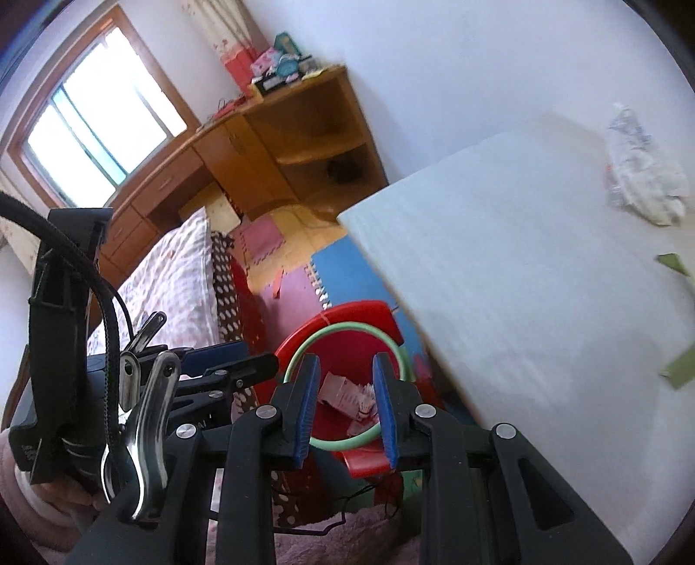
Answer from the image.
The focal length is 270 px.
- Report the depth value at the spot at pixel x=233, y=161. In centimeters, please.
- 144.6 cm
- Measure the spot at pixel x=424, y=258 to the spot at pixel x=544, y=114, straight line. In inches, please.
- 15.2 in
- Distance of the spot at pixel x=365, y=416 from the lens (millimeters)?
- 616 mm
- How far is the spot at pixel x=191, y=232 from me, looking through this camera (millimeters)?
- 993 mm
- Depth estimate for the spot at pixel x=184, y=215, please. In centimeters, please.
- 188.7 cm
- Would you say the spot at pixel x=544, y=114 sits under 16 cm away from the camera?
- no
